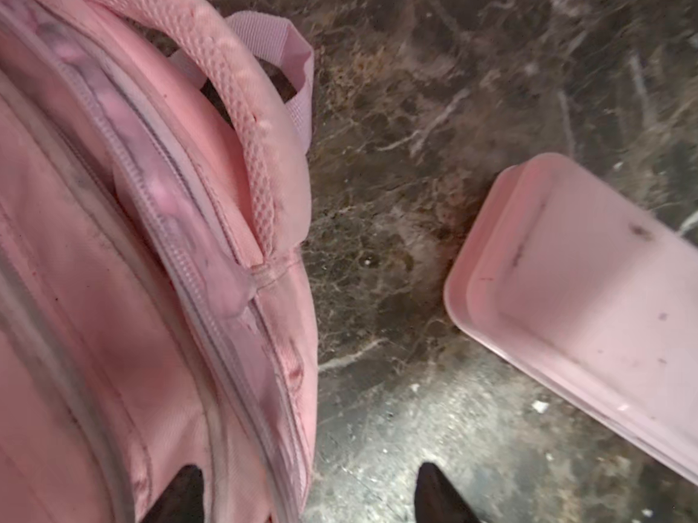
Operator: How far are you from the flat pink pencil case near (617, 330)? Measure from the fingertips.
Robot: ~6.7 inches.
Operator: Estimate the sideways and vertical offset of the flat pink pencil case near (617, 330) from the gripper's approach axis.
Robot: 5.7 inches right / 1.0 inches down.
